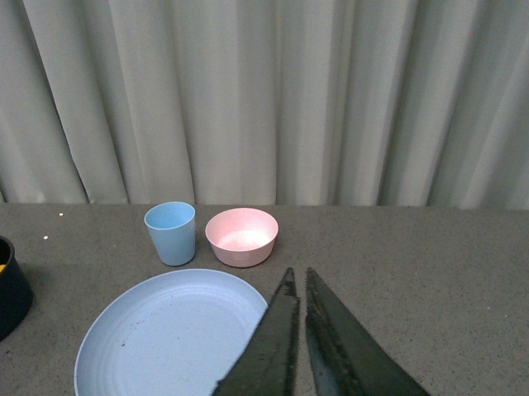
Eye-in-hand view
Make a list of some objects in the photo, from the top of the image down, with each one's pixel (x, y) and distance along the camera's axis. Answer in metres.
1. gray curtain: [366, 102], 0.607 m
2. blue cup: [170, 225], 0.555 m
3. pink bowl: [238, 237], 0.599 m
4. black container: [16, 293], 0.432 m
5. white plate: [180, 332], 0.420 m

